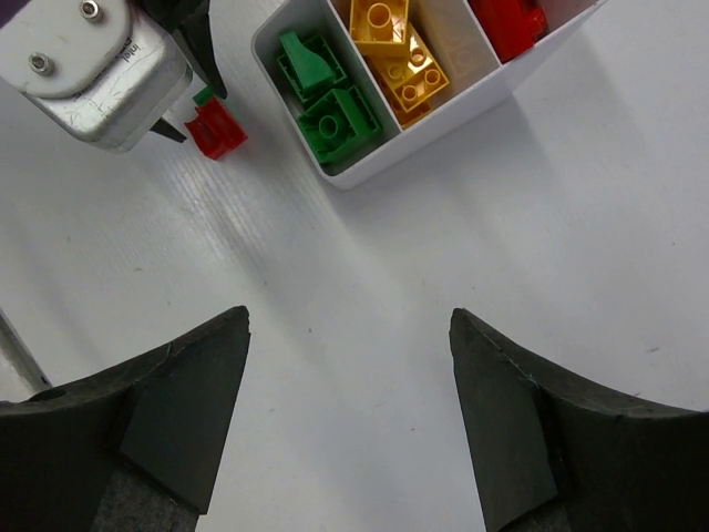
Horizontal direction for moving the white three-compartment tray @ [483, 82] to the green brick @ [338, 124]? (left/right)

left

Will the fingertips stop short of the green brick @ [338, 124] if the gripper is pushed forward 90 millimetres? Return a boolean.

True

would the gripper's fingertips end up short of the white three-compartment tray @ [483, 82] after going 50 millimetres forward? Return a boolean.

True

